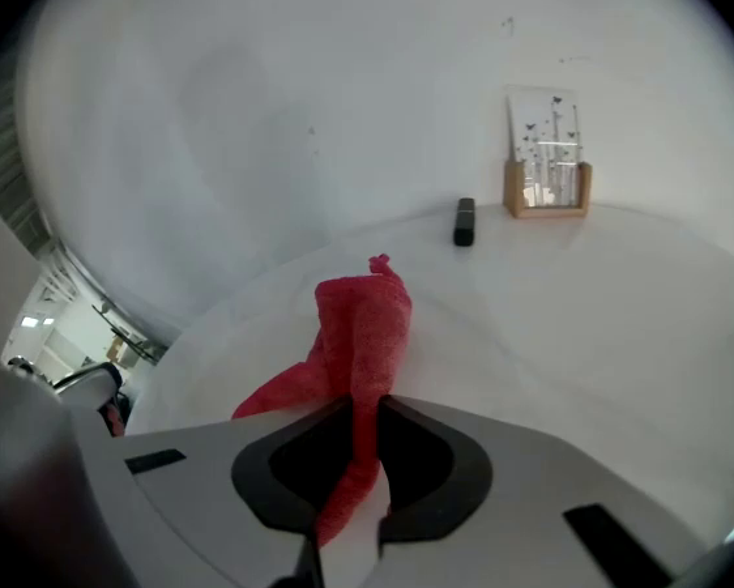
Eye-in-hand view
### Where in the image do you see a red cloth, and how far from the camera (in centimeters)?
363,324, 11.5 cm

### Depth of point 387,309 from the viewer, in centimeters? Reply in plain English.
The distance from the camera to point 387,309 is 11.7 cm.

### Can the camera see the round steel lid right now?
Nope.

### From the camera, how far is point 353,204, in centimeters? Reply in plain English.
The depth of point 353,204 is 25.5 cm.

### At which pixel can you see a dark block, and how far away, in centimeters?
464,221, 19.0 cm

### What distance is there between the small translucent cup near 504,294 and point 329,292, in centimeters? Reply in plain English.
This photo doesn't show any small translucent cup.

